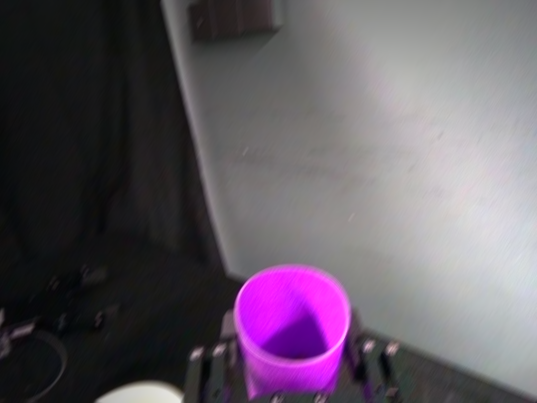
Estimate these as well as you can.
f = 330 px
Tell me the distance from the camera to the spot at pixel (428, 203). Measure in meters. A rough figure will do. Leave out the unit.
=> 0.67
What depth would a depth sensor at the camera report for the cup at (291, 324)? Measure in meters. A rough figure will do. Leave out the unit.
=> 0.17
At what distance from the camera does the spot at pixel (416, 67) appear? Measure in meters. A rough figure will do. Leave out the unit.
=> 0.60
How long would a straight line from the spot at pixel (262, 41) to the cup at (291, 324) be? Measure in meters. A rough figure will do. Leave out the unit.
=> 0.75
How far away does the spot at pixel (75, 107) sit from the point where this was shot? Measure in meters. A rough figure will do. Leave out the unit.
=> 0.81
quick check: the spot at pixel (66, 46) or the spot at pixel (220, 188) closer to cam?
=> spot at pixel (66, 46)
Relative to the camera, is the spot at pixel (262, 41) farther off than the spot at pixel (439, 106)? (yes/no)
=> yes
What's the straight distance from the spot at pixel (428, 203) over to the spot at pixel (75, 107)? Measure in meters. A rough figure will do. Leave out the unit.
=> 0.85
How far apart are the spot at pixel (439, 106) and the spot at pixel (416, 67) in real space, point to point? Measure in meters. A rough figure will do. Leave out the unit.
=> 0.08
